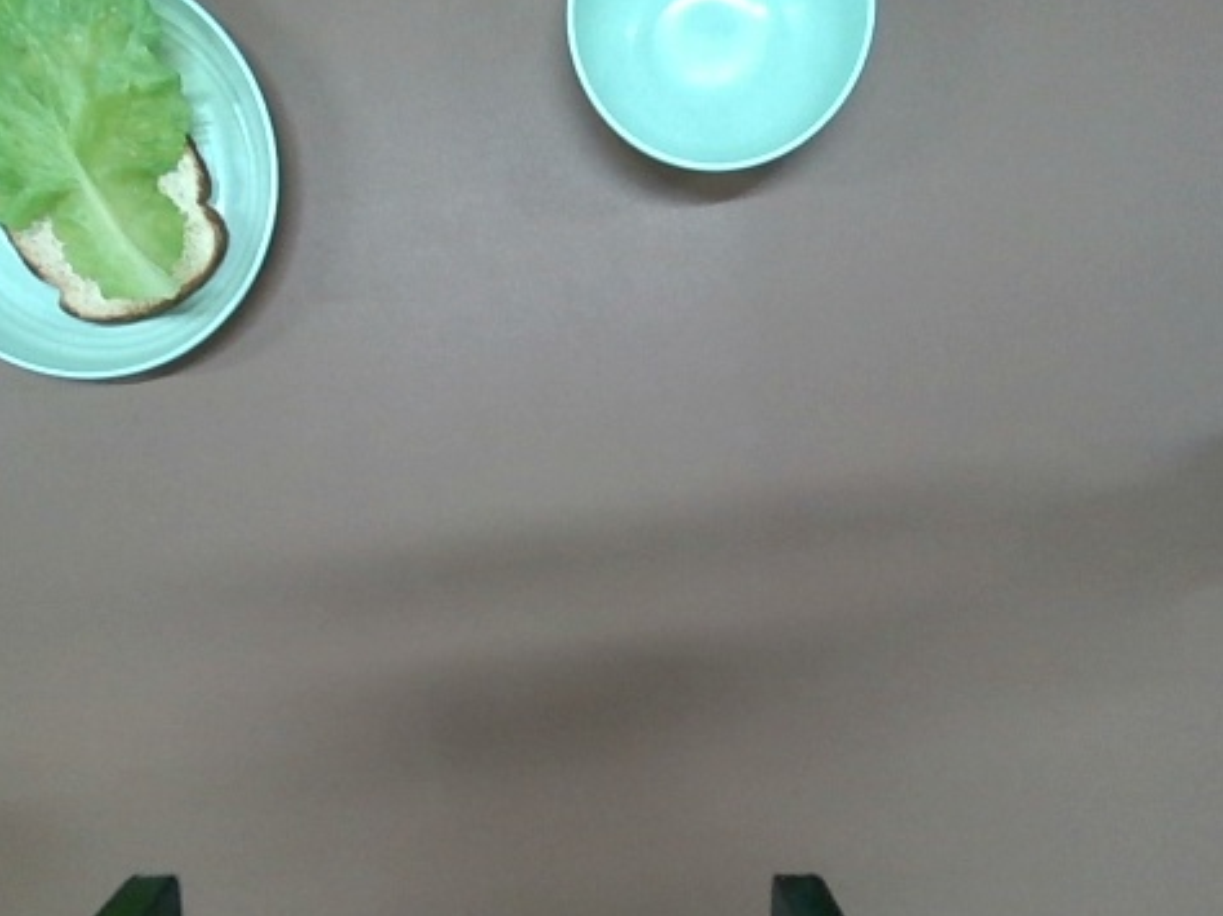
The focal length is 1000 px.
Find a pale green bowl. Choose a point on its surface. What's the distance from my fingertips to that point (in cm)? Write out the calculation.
Where the fingertips would meet: pixel (479, 897), depth ≈ 16.4 cm
Pale green bowl: pixel (721, 3), depth ≈ 47.5 cm
Ahead = object depth - fingertip depth = 47.5 - 16.4 = 31.1 cm
Right of the fingertips ≈ 9.6 cm
Down from the fingertips ≈ -30.8 cm
Total distance = √(ahead² + right² + down²) = √(31.1² + 9.6² + (-30.8)²) = 44.8 cm
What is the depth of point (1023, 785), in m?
0.55
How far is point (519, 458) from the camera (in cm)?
52.4
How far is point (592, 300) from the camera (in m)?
0.51
